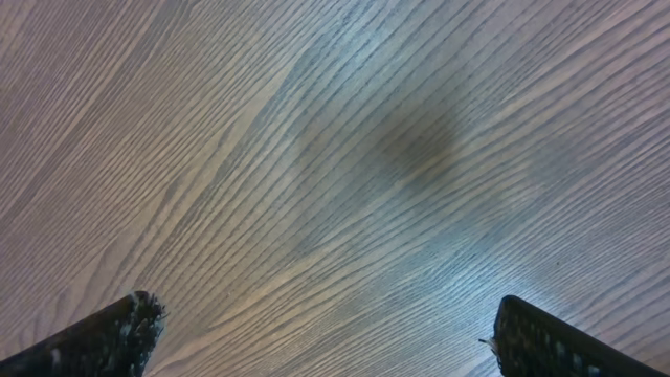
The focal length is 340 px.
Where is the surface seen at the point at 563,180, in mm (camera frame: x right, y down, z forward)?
(169, -5, 246)

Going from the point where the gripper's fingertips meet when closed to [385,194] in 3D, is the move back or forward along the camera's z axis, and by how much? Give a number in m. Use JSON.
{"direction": "forward", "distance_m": 0.172}

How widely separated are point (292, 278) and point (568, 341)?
0.249 meters

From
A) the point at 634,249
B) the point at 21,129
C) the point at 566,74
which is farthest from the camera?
the point at 21,129

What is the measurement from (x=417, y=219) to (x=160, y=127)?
0.733ft

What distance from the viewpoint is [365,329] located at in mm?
299

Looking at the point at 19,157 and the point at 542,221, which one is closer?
the point at 542,221

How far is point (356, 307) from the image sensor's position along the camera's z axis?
29.5 cm

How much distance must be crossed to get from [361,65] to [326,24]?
3.9cm

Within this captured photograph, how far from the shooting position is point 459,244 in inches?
10.58

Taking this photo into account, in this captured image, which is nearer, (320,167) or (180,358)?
(320,167)

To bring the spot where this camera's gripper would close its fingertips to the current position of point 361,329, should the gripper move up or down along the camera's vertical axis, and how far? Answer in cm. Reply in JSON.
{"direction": "down", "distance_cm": 9.1}

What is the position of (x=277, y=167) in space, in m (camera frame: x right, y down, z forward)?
(-0.044, -0.016, 0.275)

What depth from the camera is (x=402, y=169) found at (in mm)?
261

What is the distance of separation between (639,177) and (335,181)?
0.712 feet

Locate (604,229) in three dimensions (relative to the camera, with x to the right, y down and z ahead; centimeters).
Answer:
(20.3, 3.2, 25.0)

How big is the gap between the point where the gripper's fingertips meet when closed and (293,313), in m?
0.228

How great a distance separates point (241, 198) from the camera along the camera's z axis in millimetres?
286

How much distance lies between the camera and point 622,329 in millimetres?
266

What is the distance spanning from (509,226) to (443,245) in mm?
51

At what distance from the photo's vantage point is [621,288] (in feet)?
0.848

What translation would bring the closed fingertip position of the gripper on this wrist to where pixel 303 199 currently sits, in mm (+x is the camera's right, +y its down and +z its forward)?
(-23, -25, 184)

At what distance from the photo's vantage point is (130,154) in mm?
292

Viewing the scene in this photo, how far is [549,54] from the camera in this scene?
22.8cm

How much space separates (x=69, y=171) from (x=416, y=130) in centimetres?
30.6

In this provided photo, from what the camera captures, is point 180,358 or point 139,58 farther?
point 180,358

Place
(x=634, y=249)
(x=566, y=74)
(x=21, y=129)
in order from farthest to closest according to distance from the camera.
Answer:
1. (x=21, y=129)
2. (x=634, y=249)
3. (x=566, y=74)
